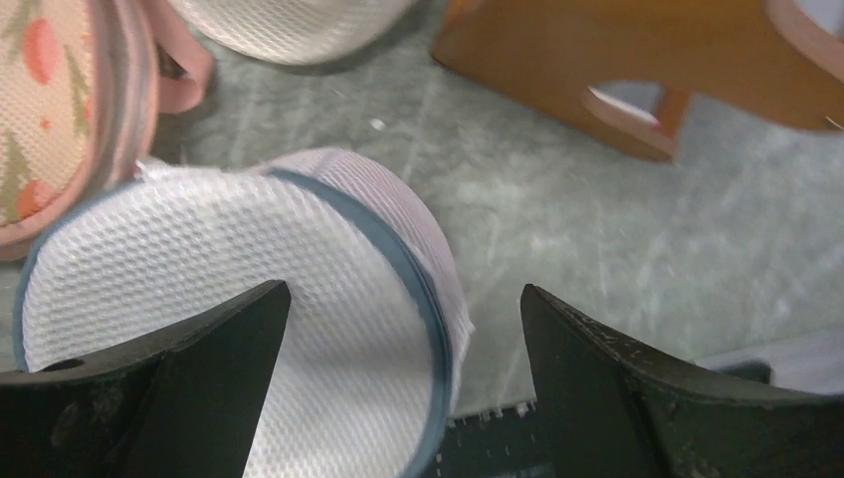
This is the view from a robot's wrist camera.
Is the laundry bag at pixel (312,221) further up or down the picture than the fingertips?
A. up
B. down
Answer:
A
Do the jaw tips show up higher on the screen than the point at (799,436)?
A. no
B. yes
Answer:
B
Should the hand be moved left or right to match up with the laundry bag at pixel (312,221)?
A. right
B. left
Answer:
B
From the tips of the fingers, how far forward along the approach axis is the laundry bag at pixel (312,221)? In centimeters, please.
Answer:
1.1 cm.
